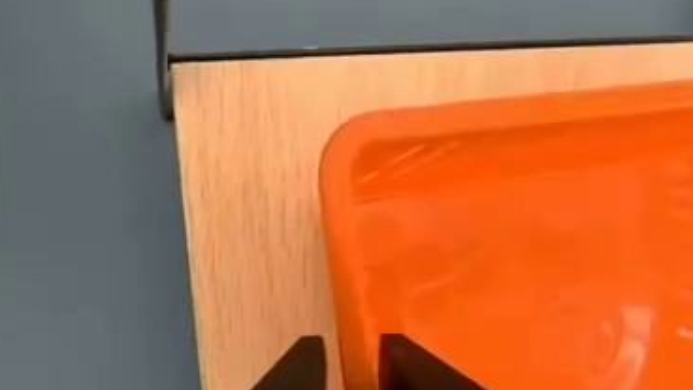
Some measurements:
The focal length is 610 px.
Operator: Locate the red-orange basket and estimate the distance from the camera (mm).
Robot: [590, 270], 165 millimeters
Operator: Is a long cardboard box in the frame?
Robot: Nope
